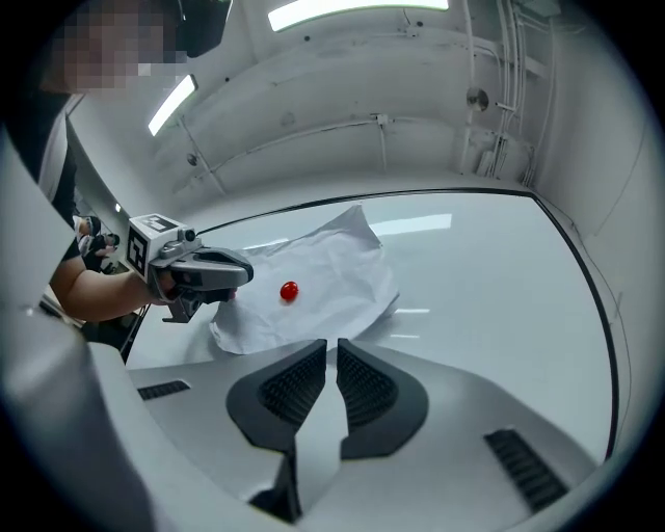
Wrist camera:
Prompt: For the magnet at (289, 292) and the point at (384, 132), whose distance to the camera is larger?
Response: the point at (384, 132)

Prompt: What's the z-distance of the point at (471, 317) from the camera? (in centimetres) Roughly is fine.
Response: about 13 cm

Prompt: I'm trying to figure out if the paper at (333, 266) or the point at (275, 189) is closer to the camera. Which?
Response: the paper at (333, 266)

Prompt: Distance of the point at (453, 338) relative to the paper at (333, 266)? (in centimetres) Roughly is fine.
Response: about 18 cm

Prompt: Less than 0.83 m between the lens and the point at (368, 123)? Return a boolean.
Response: false

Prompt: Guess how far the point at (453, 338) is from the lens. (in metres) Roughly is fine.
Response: about 0.13 m

